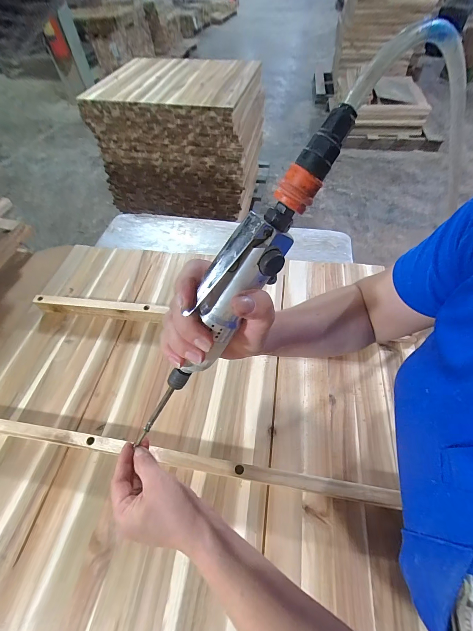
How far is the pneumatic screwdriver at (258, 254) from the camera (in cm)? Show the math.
Edges: (355, 121), (151, 415)
Physical size across the view ~ 27.2 cm
Size in the image = sqrt((355 - 151)**2 + (415 - 121)**2) = 358 px
Focal length ~ 280 px
Depth = focal length * physical size / size in the image = 280 * 27.2 / 358 = 21.3 cm
